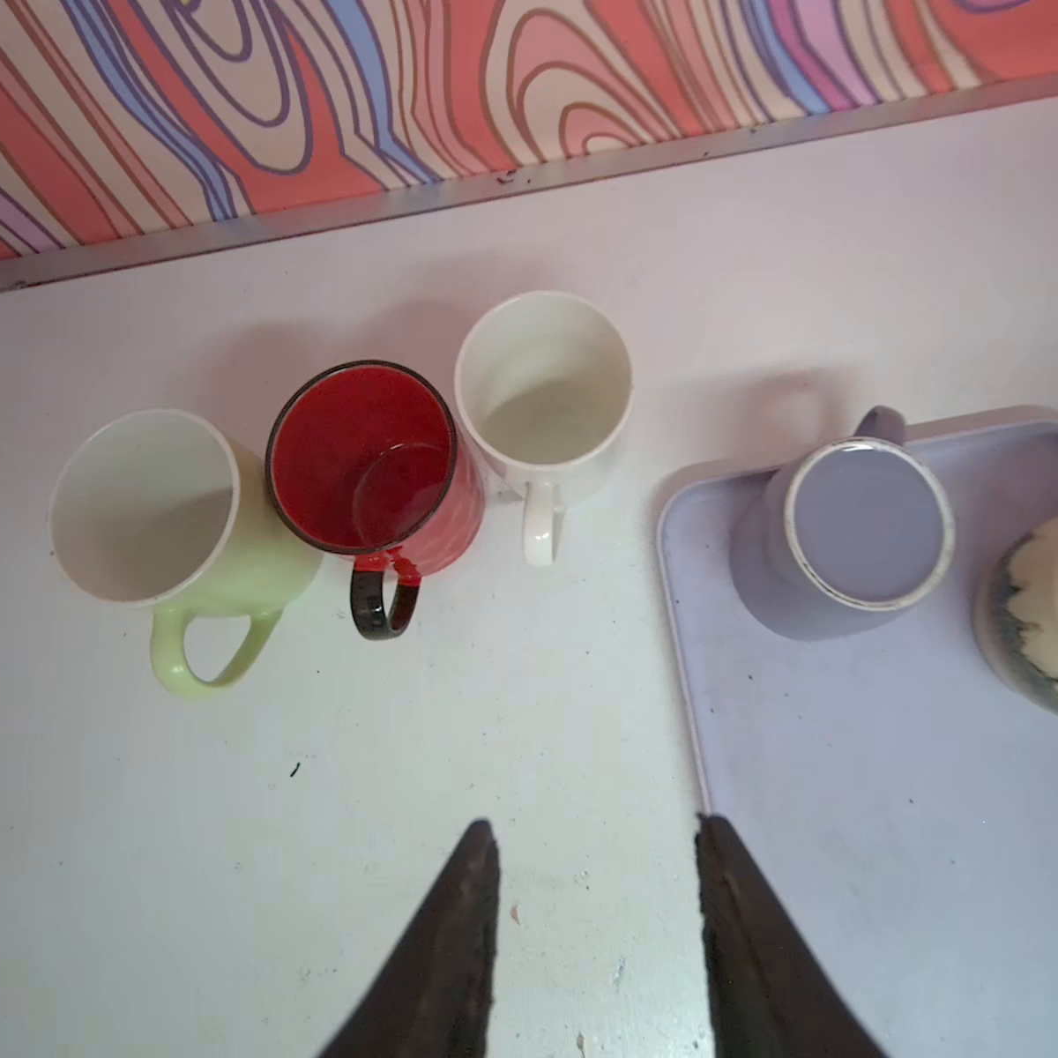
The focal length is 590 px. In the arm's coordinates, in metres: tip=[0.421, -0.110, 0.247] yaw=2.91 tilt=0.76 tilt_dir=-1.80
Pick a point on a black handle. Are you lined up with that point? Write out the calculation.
Black handle: pixel (368, 600)
Spot straight below the gripper: (597, 756)
Offset right in the picture ~ -0.102 m
Offset up in the picture ~ 0.067 m
Picture right, in the arm's axes = (cos(yaw), sin(yaw)) = (cos(2.91), sin(2.91)) = (-0.973, 0.230)
Picture up, in the arm's axes = (-sin(yaw), cos(yaw)) = (-0.230, -0.973)
Move = offset right * picture right + offset up * picture up = -0.102 * (-0.973, 0.230) + 0.067 * (-0.230, -0.973) = (0.084, -0.089) m
Target = tip + move = (0.421, -0.110) + (0.084, -0.089) = (0.505, -0.199) m
Length of the move = sqrt(0.084**2 + (-0.089)**2) = 0.122 m
Lined up (within 0.02 m)? 0.122 >= 0.02, so no
